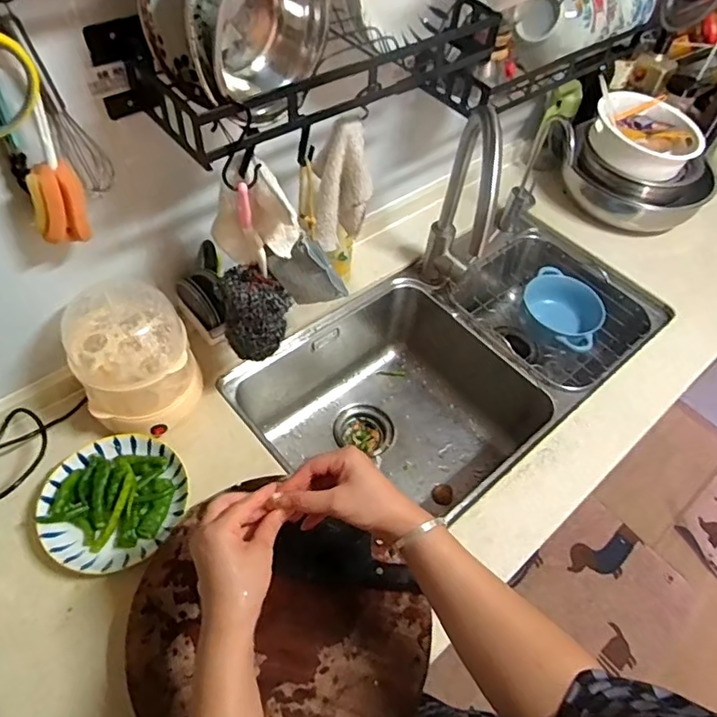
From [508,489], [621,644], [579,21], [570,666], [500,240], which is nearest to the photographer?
[570,666]

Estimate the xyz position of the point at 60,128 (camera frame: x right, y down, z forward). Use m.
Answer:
(-0.294, -0.227, 0.531)

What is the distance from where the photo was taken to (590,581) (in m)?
1.459

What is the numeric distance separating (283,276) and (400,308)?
0.330 m

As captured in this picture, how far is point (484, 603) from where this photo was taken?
0.457 meters

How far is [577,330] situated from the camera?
983 mm

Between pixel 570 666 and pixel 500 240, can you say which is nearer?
pixel 570 666

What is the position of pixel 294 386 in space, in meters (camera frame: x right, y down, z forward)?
(-0.117, 0.050, 0.973)

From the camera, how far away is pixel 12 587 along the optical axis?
61.3cm

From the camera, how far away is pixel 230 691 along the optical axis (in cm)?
41.9

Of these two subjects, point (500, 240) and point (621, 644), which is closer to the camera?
point (500, 240)

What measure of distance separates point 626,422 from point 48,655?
0.807m

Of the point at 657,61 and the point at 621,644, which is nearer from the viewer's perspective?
the point at 657,61

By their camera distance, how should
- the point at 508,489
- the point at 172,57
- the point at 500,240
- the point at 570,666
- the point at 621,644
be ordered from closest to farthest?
the point at 570,666
the point at 172,57
the point at 508,489
the point at 500,240
the point at 621,644

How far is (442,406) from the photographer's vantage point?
1.048 m

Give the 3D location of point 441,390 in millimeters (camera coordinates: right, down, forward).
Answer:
(162, 63, 1053)

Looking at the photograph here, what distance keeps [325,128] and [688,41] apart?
2.918 feet

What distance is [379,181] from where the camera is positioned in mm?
976

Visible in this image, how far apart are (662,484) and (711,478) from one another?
16.0cm

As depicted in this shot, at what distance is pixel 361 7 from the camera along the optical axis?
2.034 ft

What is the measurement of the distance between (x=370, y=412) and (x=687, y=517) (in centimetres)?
116.8

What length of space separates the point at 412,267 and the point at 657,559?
3.760 ft

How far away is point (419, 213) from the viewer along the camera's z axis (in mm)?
1018
